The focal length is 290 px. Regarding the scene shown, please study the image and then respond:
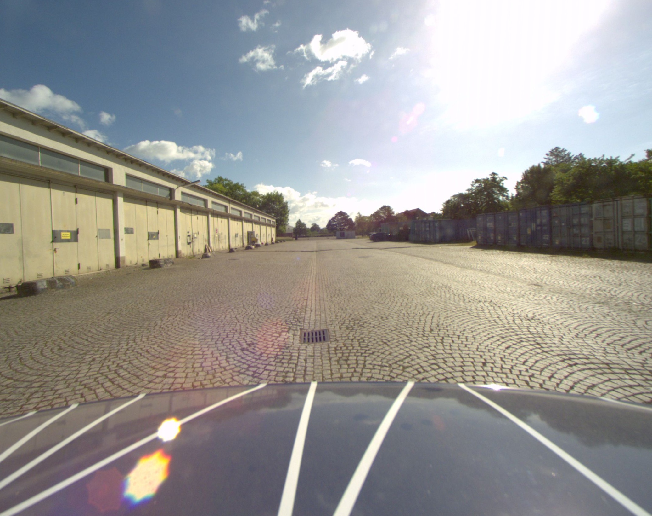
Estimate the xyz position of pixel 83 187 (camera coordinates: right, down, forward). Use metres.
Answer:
(-10.07, -2.92, 11.26)

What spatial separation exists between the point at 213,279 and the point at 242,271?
2.24 metres

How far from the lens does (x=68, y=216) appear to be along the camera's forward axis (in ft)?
35.3

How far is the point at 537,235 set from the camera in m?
18.4

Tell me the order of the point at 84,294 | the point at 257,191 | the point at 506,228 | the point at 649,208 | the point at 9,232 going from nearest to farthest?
the point at 84,294 → the point at 9,232 → the point at 649,208 → the point at 506,228 → the point at 257,191

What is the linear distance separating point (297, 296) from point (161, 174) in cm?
1410

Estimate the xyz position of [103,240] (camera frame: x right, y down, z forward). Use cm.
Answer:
(-1017, -79, 1261)

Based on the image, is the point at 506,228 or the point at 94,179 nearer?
the point at 94,179

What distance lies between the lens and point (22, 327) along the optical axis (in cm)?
518

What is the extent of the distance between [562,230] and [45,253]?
24441mm

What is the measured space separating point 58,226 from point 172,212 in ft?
28.6

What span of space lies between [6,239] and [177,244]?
35.6 feet

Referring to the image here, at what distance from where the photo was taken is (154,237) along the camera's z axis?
16.7 meters

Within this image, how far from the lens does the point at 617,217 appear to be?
13727 mm

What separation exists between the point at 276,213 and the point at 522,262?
61.9 m

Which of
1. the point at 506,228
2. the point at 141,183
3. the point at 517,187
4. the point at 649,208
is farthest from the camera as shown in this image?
the point at 517,187

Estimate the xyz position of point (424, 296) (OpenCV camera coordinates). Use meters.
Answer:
(2.48, 0.95, 7.46)

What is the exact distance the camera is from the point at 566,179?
120 ft

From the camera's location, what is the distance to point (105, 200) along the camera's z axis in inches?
500

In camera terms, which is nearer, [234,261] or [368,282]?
[368,282]

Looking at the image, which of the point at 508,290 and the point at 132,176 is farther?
the point at 132,176

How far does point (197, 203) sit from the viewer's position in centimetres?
2301

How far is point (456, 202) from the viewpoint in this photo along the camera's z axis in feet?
221
